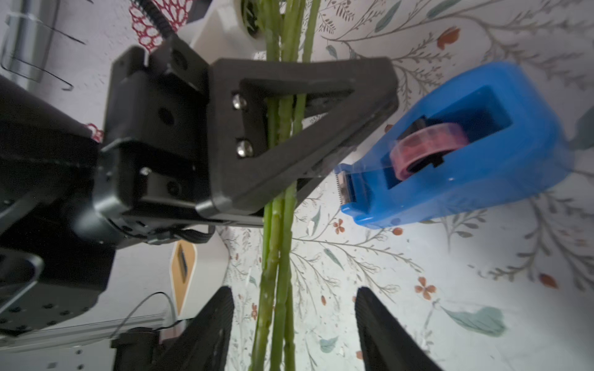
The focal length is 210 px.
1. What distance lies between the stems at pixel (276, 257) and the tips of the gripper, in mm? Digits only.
20
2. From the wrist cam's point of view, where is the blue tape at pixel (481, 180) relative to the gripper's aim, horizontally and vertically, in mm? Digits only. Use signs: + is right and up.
+86, +46
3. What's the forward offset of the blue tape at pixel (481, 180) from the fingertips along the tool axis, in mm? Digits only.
24
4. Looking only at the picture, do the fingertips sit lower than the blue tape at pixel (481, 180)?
yes
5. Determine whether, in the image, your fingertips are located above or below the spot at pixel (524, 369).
above
